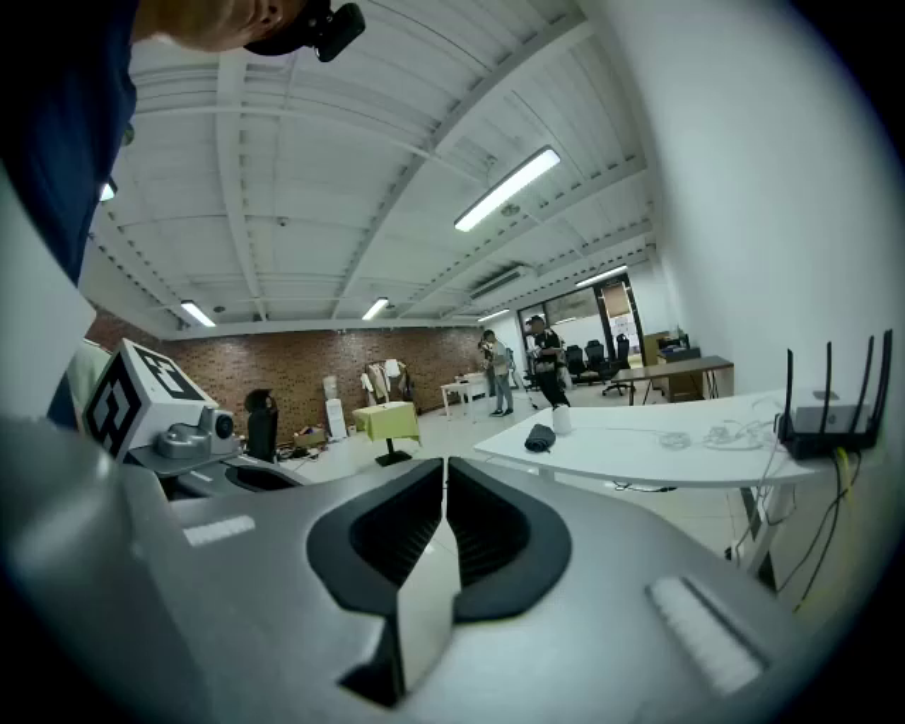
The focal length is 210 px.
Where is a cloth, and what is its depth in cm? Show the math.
Position in the image: (390, 420)
Opposite edges: (386, 403), (386, 439)
Size in the image = 439 - 403 = 36 px
True size ≈ 41.1 cm
Distance from the camera = focal length * true size / size in the image = 210 * 41.1 / 36 = 239.8 cm
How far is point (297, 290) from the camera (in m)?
3.291
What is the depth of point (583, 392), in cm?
414.2
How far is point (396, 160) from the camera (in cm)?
145.3
